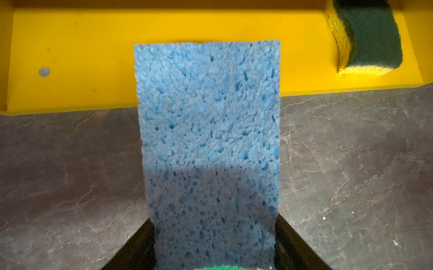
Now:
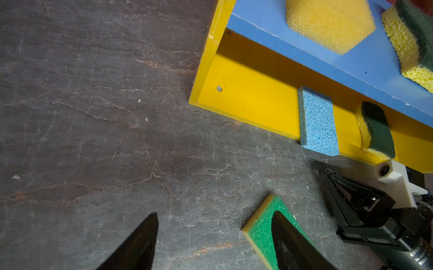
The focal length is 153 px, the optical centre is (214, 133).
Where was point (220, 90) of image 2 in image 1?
[48, 72]
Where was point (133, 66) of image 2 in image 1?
out of view
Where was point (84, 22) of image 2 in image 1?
out of view
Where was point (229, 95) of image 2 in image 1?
[65, 75]
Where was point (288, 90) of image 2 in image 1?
[181, 20]
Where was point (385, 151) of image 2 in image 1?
[378, 62]
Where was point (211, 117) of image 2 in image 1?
[52, 122]
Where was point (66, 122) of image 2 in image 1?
out of view
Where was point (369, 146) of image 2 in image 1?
[347, 62]
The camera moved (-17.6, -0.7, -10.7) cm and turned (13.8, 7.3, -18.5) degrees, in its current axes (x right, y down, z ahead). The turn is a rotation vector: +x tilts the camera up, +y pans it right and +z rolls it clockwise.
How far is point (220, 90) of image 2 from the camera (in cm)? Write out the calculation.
Match in image 1: (48, 72)
Lens distortion: small
Corrected for the turn = (48, 72) rotated by (-13.8, -7.3, 18.5) degrees = (47, 53)
Parallax in x = 47 - 220 = -173 px
Pixels from centre = 47 - 214 = -167 px
Depth = (focal length * move right - pixels from centre * move ahead) / parallax = (153 * (-17.6) - (-167) * (-10.7)) / (-173) = (-2692.8 - 1786.9) / (-173) = -4479.7 / (-173) = 25.9 cm
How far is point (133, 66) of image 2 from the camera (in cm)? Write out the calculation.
Match in image 1: out of view, so can't triangulate
Depth ~ 23.2 cm
